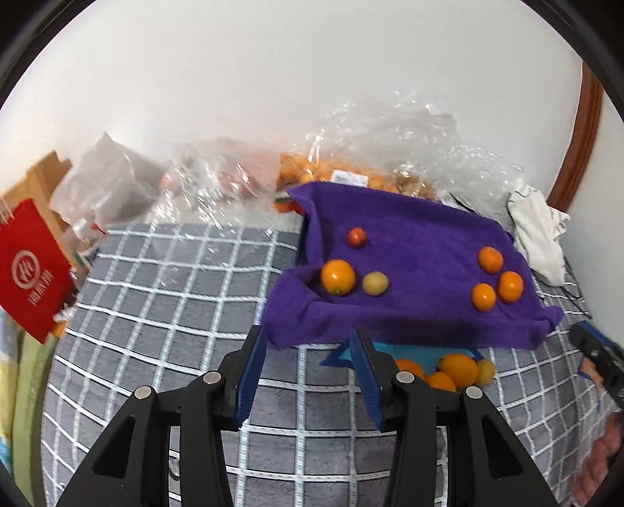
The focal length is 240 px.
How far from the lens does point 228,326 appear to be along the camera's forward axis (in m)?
0.21

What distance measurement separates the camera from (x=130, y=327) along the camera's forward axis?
0.19 meters

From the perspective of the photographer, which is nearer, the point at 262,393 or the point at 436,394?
the point at 436,394

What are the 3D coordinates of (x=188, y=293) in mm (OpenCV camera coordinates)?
(-126, 24, 229)

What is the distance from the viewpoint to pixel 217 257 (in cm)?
26.0

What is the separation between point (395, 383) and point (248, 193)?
28.3 centimetres

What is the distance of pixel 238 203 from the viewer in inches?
11.50

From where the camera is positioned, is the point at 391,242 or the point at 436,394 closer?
the point at 436,394

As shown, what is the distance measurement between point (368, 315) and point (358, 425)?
0.09 metres

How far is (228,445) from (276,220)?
0.865 feet

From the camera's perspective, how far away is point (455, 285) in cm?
25.6

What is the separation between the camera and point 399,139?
0.35 m

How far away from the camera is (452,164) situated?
1.160ft

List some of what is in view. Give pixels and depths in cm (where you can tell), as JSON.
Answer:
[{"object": "greenish fruit", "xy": [375, 283], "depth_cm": 22.8}, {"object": "small red fruit", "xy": [357, 237], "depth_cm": 27.1}, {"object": "red paper bag", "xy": [27, 265]}]

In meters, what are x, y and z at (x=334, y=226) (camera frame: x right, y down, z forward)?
(0.034, -0.057, 0.306)

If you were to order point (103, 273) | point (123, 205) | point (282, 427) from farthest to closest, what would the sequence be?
1. point (123, 205)
2. point (103, 273)
3. point (282, 427)

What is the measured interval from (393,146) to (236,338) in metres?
0.39

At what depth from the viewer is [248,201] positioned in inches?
11.56
